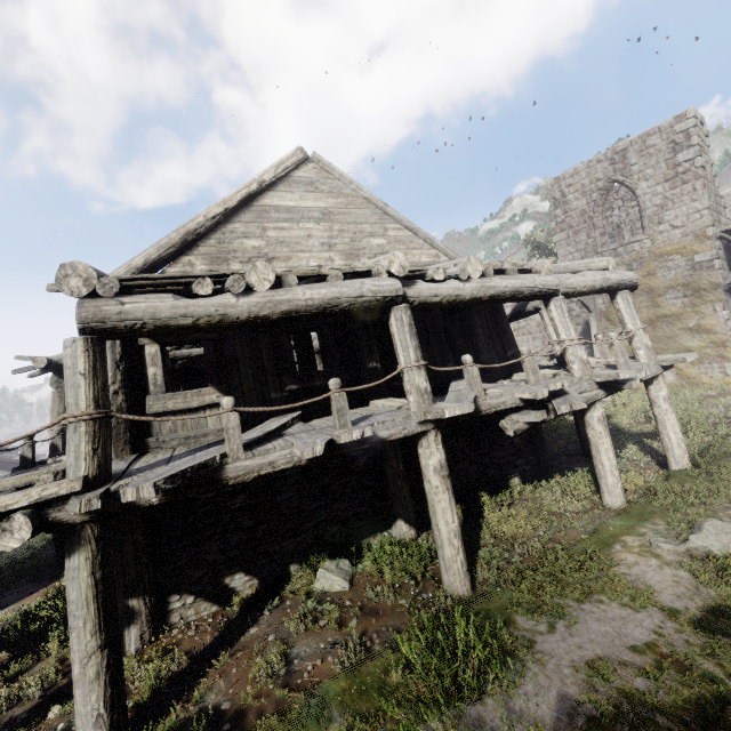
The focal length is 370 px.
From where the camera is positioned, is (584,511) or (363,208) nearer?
(584,511)

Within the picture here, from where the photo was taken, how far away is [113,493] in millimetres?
4090

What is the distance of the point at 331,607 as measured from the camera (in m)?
5.80

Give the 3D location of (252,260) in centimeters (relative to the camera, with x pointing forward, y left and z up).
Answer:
(787, 242, 225)

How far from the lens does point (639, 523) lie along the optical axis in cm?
656

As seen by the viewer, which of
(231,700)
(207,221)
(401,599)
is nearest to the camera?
(231,700)

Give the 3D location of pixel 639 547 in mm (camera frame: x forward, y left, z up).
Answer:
(5793, -4336, -2887)

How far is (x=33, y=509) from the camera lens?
379cm

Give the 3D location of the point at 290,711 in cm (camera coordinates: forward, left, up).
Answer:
(417, 85, -394)

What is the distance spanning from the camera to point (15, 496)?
12.1 feet

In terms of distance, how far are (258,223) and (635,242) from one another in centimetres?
1723

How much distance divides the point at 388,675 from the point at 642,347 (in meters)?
8.88

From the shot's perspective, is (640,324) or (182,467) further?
(640,324)

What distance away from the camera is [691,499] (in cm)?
670

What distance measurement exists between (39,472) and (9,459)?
123 feet

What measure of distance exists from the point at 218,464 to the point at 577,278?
8.26m

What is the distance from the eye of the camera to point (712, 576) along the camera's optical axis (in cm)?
490

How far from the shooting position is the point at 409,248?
9422 millimetres

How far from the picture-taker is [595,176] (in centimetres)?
1762

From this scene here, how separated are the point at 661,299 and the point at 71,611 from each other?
69.2 ft

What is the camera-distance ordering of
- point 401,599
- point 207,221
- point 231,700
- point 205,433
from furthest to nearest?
point 207,221
point 205,433
point 401,599
point 231,700

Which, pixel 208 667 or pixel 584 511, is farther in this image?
pixel 584 511

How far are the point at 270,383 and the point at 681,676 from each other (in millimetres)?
6785
